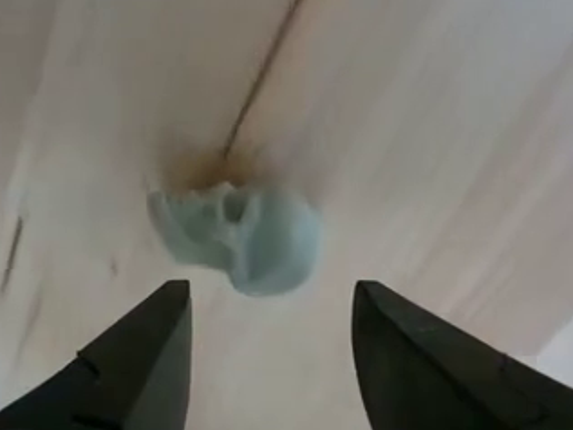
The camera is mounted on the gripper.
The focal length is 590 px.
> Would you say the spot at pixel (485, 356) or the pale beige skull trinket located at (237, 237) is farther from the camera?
The pale beige skull trinket located at (237, 237)
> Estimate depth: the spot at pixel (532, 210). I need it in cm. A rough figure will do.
13 cm
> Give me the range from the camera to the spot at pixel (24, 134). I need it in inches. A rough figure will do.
4 in
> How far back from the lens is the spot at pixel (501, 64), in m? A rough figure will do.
0.11 m
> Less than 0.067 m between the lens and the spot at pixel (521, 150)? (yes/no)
No
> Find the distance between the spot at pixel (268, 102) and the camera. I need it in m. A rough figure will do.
0.11 m
